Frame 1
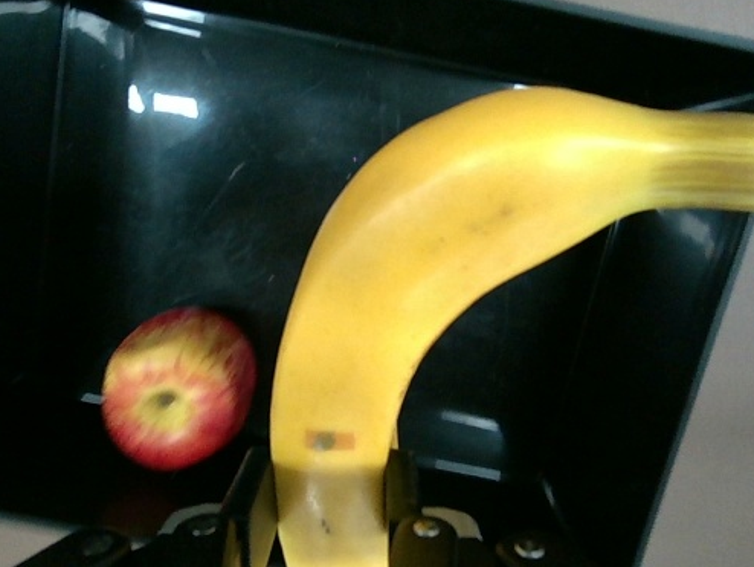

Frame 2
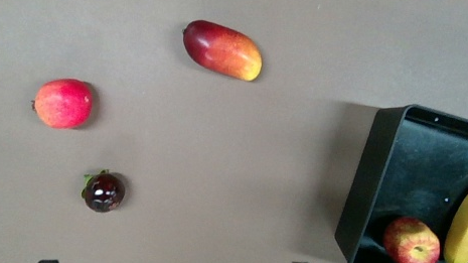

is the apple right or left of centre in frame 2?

Right.

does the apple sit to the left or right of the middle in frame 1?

Left.

